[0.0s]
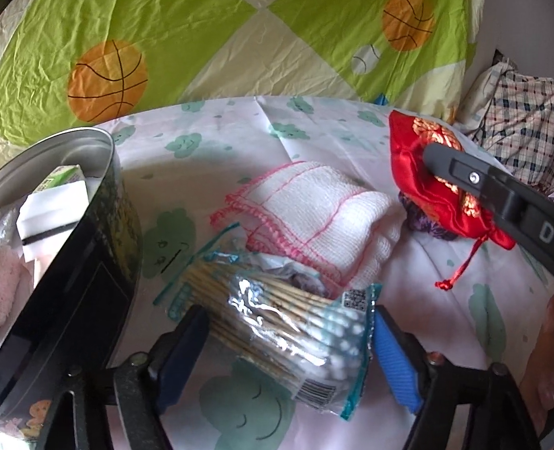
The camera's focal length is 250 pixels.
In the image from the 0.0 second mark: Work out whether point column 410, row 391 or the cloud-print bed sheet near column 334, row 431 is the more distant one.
cloud-print bed sheet near column 334, row 431
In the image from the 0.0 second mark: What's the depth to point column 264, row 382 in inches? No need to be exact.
4
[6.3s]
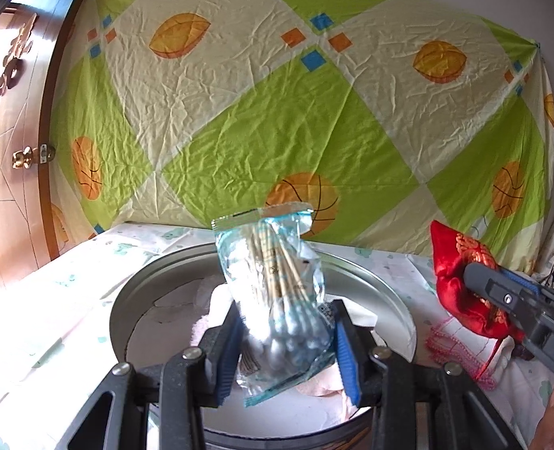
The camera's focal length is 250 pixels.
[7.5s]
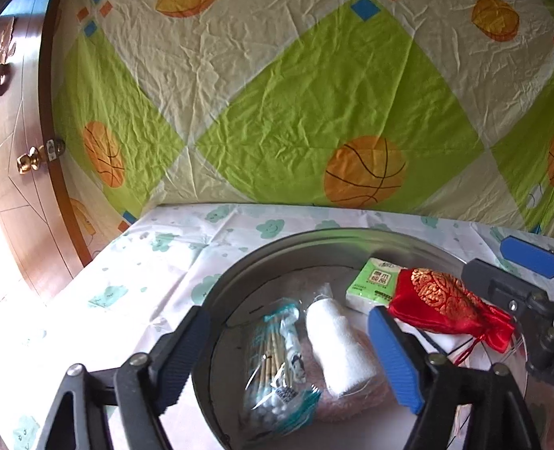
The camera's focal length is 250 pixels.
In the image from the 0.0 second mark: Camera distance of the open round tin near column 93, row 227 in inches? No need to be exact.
4
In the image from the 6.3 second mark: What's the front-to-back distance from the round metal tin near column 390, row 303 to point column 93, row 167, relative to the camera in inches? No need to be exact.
10
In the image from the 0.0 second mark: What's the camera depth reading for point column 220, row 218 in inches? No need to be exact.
7
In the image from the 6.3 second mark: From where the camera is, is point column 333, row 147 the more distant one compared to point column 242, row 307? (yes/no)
yes
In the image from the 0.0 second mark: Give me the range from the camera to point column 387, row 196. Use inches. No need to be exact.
6
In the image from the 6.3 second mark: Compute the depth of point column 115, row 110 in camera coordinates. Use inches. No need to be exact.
17
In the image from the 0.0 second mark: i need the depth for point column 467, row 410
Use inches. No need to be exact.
3
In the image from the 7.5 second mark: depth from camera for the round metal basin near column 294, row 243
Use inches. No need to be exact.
10
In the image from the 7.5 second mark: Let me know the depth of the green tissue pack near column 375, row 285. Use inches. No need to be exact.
9
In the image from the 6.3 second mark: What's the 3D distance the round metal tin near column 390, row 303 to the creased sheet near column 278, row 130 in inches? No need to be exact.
14
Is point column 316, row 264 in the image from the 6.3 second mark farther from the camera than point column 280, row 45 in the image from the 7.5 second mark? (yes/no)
no
